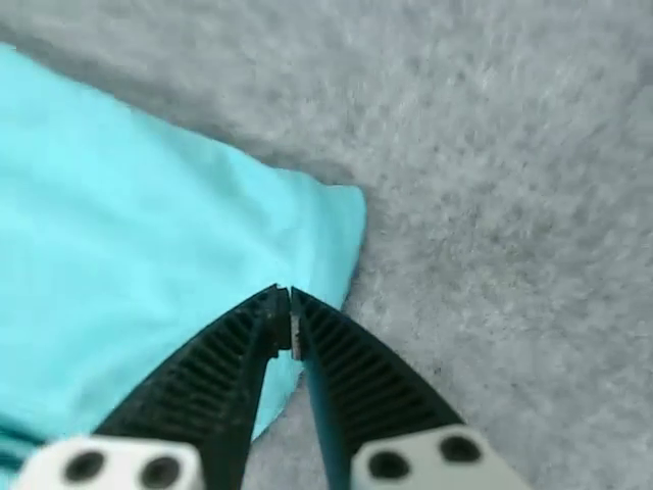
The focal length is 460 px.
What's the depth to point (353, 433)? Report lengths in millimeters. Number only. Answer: 83
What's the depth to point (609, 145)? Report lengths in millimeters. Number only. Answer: 157
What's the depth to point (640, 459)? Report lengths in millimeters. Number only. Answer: 202
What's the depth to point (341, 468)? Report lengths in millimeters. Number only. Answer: 81
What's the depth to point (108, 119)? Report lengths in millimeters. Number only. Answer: 148
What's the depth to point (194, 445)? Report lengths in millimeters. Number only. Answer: 79
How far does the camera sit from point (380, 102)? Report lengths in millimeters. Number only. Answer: 150
